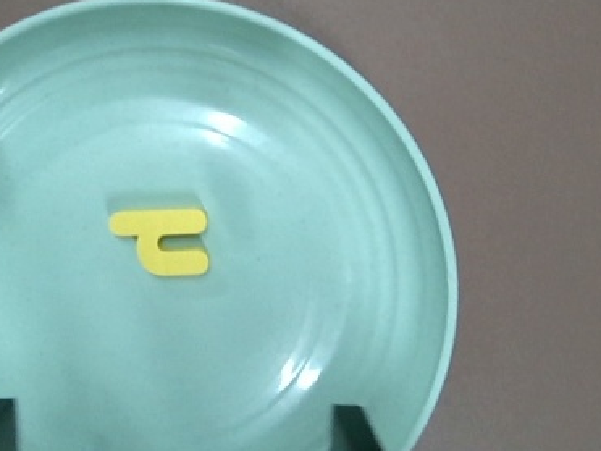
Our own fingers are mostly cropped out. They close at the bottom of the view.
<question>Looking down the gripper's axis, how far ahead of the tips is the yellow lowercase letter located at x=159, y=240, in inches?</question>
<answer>Close to 2.4 in.</answer>
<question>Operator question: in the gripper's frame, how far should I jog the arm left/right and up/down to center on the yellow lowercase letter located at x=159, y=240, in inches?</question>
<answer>The gripper should go 0.4 in left and 1.8 in up.</answer>
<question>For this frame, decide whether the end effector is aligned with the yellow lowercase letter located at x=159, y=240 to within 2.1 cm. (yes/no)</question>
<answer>No</answer>
